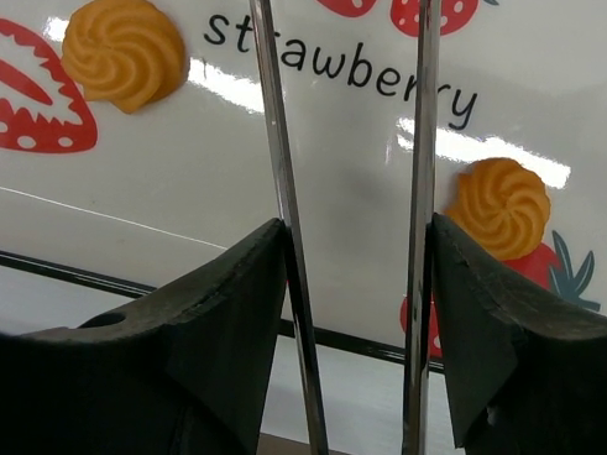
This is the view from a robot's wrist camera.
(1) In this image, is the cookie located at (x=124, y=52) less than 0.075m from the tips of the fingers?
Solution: no
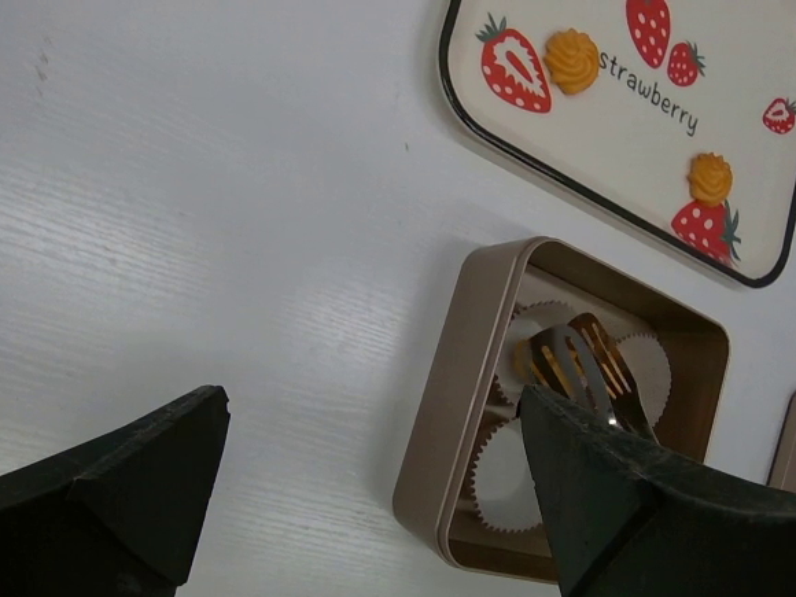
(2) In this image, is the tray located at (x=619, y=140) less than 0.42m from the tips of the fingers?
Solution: yes
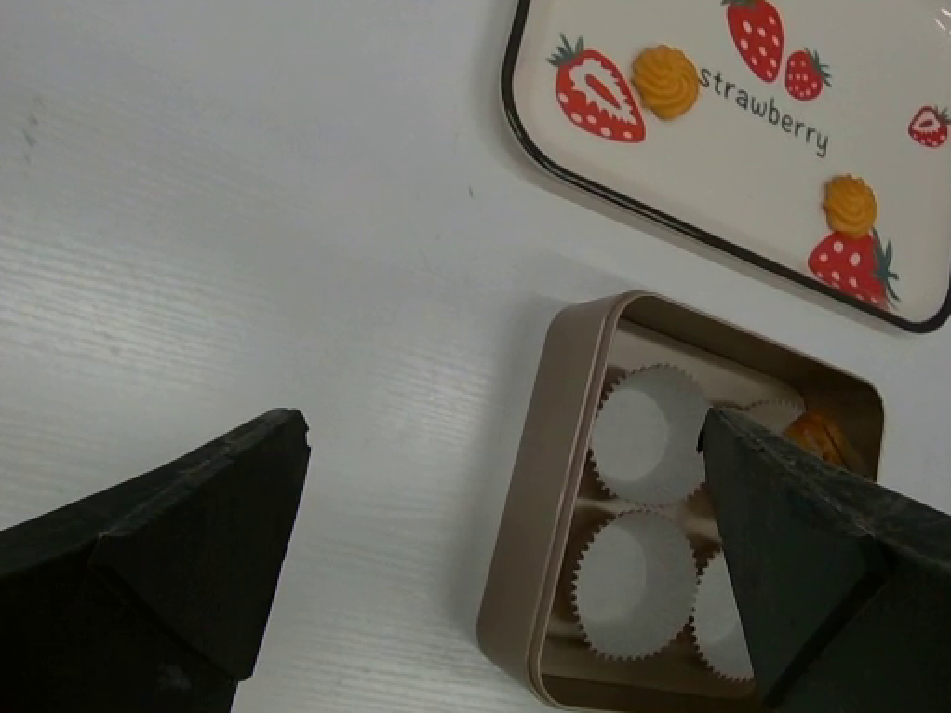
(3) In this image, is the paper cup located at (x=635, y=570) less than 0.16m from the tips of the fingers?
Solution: no
